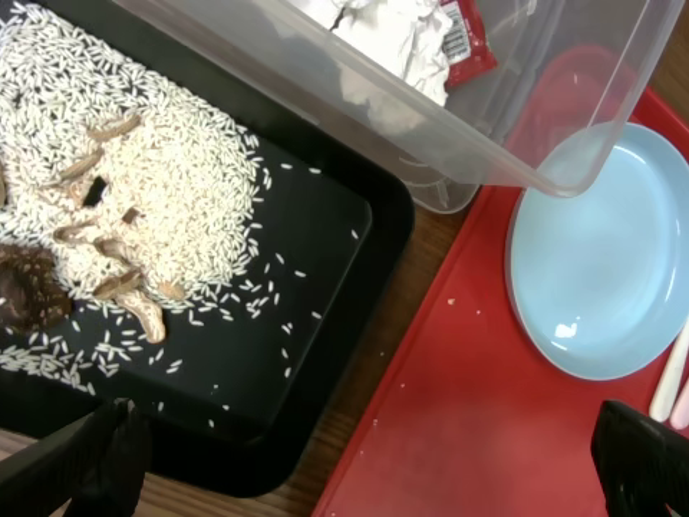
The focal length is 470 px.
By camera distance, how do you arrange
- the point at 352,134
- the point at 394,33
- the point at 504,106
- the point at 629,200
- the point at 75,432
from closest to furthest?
the point at 75,432, the point at 394,33, the point at 352,134, the point at 504,106, the point at 629,200

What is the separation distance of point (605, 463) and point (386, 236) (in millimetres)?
194

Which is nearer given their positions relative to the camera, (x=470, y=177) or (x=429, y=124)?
(x=429, y=124)

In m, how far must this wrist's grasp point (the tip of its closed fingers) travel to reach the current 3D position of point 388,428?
0.22

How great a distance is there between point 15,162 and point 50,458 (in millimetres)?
210

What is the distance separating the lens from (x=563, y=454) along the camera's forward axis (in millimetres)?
348

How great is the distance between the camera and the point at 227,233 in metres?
0.26

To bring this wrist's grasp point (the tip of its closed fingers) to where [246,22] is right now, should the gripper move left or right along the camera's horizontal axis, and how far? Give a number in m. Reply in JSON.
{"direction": "left", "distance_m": 0.048}

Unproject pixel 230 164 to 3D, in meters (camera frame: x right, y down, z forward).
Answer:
(-0.062, -0.052, 0.261)

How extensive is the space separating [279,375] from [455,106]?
201 mm

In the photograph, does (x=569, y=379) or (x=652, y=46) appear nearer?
(x=652, y=46)

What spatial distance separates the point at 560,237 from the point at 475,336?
0.10m

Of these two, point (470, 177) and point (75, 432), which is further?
point (470, 177)

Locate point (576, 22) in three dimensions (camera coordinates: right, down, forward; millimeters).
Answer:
(142, -144, 275)

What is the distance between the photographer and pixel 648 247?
352 millimetres

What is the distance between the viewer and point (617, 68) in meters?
0.22

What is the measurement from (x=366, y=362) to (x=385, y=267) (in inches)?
2.78

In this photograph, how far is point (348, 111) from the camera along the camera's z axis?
0.26 meters

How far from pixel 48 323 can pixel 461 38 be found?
0.895ft

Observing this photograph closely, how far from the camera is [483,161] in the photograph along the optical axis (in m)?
0.21

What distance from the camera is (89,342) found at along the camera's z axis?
250mm

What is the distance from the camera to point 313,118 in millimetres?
267

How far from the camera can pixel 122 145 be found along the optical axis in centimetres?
24.3

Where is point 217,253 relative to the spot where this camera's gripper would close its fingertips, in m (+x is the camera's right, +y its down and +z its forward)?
(-0.075, -0.037, 0.168)

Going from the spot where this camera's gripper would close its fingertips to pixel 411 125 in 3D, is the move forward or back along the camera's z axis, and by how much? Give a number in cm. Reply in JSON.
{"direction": "forward", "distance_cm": 12.6}

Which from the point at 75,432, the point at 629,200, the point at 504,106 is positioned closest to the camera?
the point at 75,432

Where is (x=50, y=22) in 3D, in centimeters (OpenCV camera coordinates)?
(-14.1, -11.4, 23.2)
